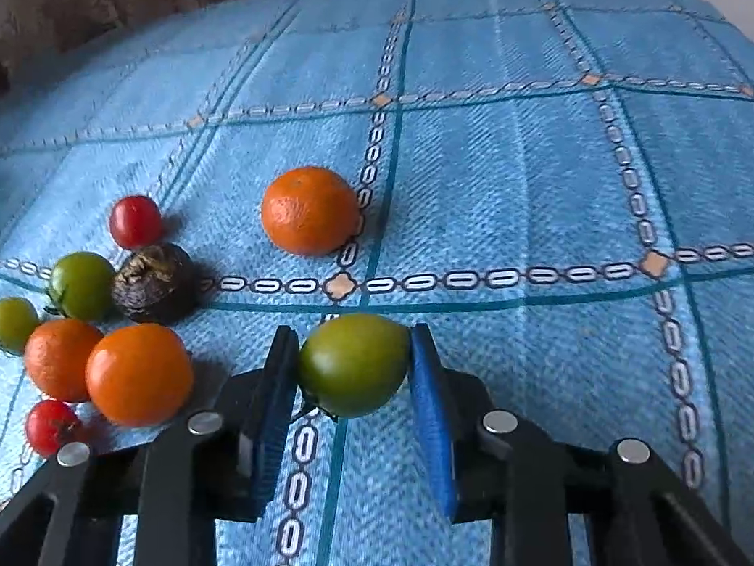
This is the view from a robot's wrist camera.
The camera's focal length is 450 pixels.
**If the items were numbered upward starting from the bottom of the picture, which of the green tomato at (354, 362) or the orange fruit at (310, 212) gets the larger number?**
The orange fruit.

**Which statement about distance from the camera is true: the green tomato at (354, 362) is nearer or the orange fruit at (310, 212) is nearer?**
The green tomato is nearer.

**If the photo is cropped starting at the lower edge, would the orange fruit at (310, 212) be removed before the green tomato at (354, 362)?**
No.

